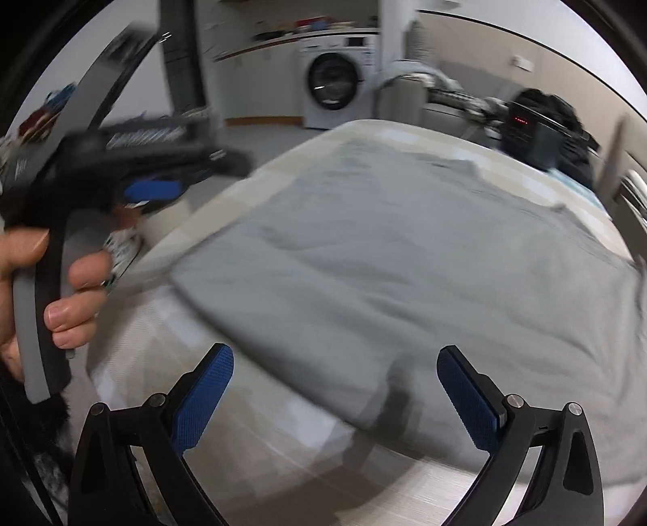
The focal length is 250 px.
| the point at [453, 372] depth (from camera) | 92 mm |
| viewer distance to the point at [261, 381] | 153 mm |
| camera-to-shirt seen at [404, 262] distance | 201 mm |
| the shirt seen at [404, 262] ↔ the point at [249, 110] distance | 2882 mm |
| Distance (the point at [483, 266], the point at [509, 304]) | 44 mm |
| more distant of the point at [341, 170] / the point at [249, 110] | The point at [249, 110] |
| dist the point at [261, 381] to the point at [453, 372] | 121 mm |
